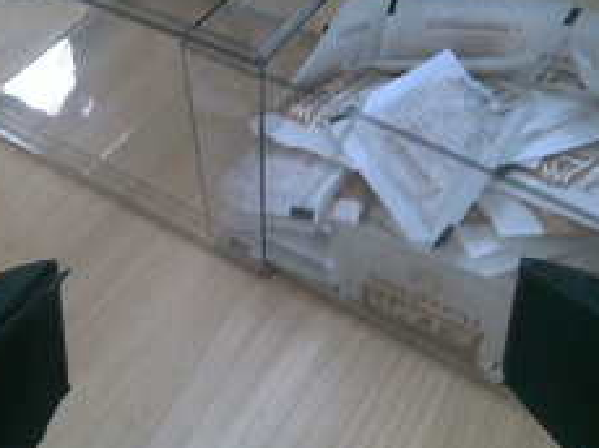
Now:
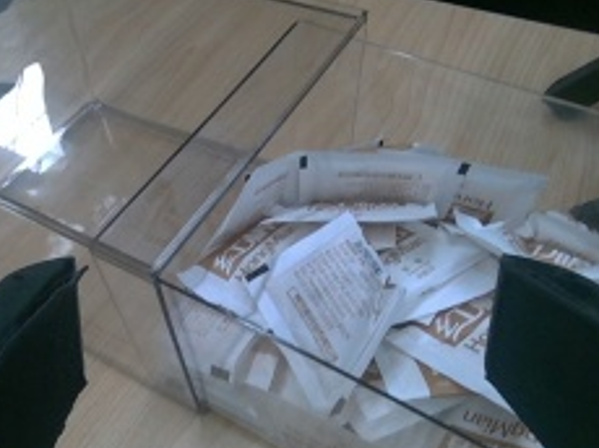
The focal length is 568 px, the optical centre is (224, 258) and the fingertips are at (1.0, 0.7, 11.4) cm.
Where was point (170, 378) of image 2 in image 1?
[234, 235]
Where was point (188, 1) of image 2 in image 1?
out of view
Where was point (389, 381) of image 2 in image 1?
[496, 219]
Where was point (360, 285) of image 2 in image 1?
[465, 118]
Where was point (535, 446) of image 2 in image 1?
out of view
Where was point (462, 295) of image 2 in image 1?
[570, 142]
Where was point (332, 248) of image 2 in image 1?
[430, 85]
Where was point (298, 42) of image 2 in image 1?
out of view
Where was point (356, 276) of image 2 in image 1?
[460, 110]
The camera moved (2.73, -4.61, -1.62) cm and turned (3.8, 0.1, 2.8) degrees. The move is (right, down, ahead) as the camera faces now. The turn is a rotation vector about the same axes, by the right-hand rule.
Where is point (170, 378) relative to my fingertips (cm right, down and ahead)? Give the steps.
In image 1: (234, 235)
Lens distortion: small
With the camera's turn undone = (234, 235) rotated by (-3.8, -0.1, -2.8) degrees = (233, 272)
Shift in y = 272 − 378 = -106 px
Pixels from centre = 272 − 258 = 14 px
Depth = (focal length × move down − pixels from centre × move ahead) ÷ shift = (568 × (-4.61) − 14 × (-1.62)) ÷ (-106) = (-2618.48 − (-22.68)) ÷ (-106) = -2595.8 ÷ (-106) = 24.5 cm
Right of the camera = (x − centre x) × depth ÷ focal length = (170 − 224) × 24.5 ÷ 568 = -2.3 cm
Down from the camera = (y − centre y) × depth ÷ focal length = (378 − 258) × 24.5 ÷ 568 = 5.2 cm
From the fingertips = (right, down, depth) − fingertips = (-2.3, 5.2, 24.5) − (1.0, 0.7, 11.4) = (-3.3, 4.5, 13.1) cm
Between the fingers? no
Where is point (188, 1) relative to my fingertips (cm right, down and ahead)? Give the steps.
In image 1: out of view, so can't triangulate
Estimated depth ≈ 28.1 cm
Right of the camera = (x − centre x) × depth ÷ focal length = (188 − 224) × 28.1 ÷ 568 = -1.8 cm
Down from the camera = (y − centre y) × depth ÷ focal length = (1 − 258) × 28.1 ÷ 568 = -12.7 cm
From the fingertips = (right, down, depth) − fingertips = (-1.8, -12.7, 28.1) − (1.0, 0.7, 11.4) = (-2.8, -13.4, 16.7) cm
Between the fingers? no
